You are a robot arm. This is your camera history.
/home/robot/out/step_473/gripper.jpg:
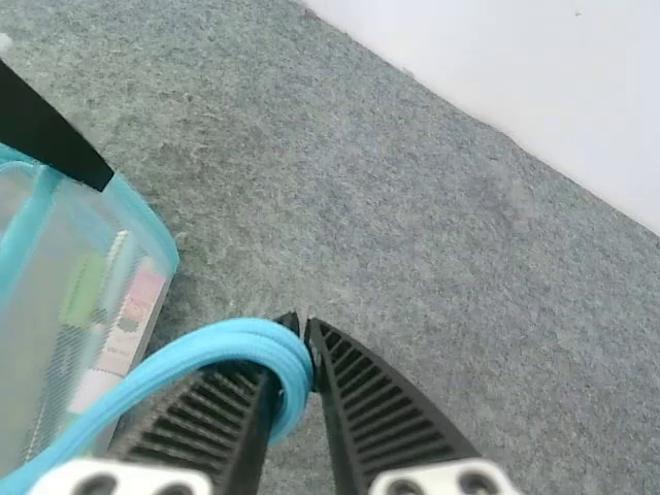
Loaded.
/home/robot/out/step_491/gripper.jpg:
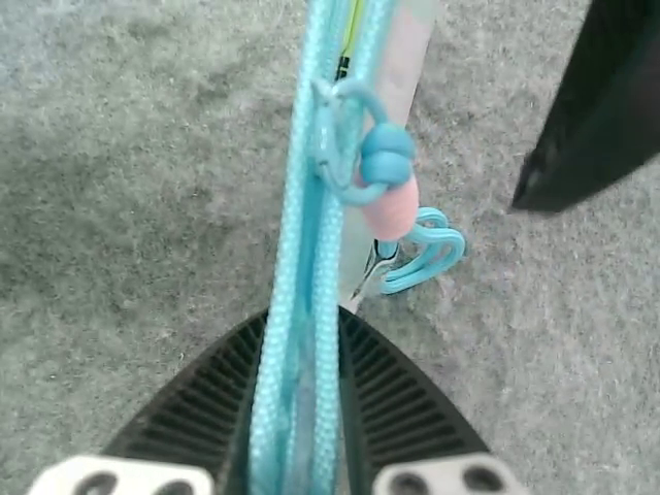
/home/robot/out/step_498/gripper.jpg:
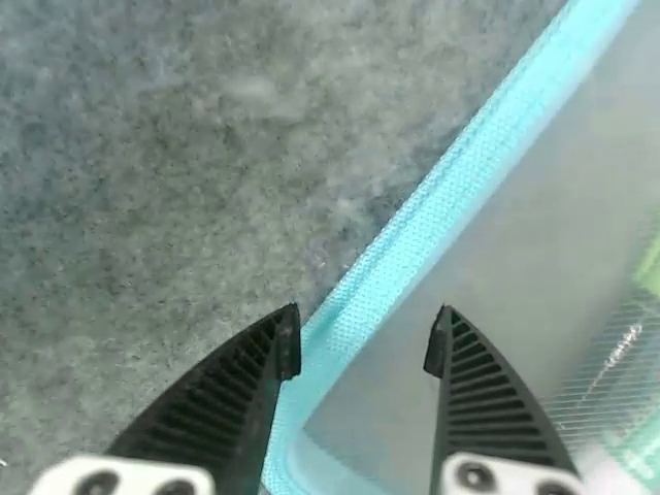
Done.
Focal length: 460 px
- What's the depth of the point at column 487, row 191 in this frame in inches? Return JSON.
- {"result_in": 5.2}
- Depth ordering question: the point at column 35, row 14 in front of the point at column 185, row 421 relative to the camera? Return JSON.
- {"result": false}
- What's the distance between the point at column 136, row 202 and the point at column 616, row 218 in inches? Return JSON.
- {"result_in": 5.4}
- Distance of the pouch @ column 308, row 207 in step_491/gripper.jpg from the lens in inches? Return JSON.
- {"result_in": 4.4}
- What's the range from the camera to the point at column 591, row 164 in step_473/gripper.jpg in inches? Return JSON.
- {"result_in": 19.4}
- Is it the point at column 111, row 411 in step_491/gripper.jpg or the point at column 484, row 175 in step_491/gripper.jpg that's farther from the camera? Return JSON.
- {"result": "point at column 484, row 175 in step_491/gripper.jpg"}
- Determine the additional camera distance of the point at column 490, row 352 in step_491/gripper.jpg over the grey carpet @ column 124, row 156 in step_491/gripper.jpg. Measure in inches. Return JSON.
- {"result_in": 1.6}
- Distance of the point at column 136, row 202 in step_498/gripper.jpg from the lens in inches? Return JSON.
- {"result_in": 5.0}
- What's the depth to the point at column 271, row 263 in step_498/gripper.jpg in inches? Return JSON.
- {"result_in": 5.3}
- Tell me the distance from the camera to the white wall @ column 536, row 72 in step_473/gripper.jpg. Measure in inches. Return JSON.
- {"result_in": 17.4}
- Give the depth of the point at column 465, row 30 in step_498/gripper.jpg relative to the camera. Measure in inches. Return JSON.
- {"result_in": 4.9}
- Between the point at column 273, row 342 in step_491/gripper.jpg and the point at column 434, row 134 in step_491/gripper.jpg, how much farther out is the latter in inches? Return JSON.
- {"result_in": 5.0}
